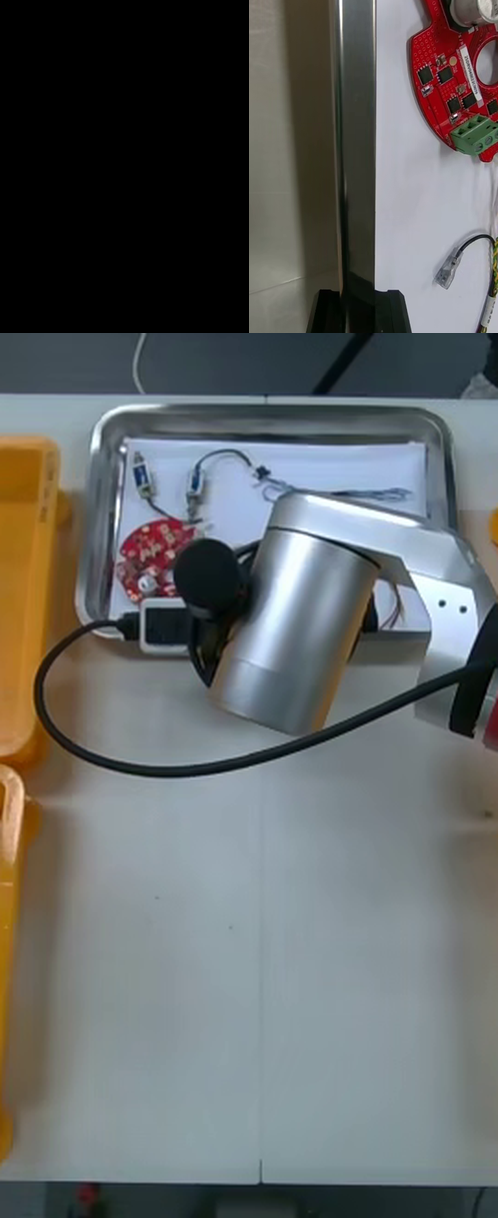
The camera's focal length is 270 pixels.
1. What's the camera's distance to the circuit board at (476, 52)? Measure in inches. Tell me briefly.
It's about 4.8 inches away.
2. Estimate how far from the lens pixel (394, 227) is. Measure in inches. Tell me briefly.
Maybe 5.1 inches.
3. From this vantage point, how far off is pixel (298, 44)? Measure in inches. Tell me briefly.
Estimated at 3.4 inches.
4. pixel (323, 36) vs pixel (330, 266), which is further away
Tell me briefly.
Pixel (330, 266) is further away.
